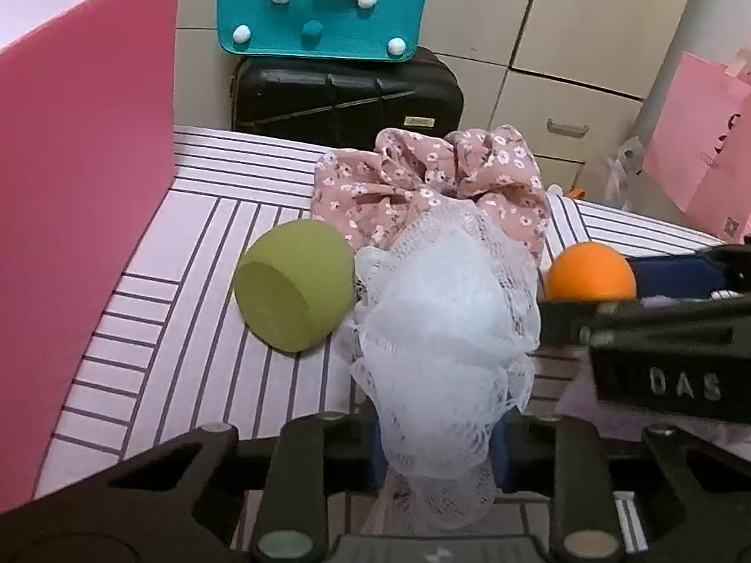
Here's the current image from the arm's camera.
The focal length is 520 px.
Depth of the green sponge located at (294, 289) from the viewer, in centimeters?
It's roughly 16.1 cm from the lens.
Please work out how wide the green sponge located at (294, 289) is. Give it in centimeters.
3.9 cm
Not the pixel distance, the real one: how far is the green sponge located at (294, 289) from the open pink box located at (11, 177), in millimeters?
I'd say 93 mm.
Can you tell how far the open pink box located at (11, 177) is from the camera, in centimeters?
Maybe 9.0 cm.
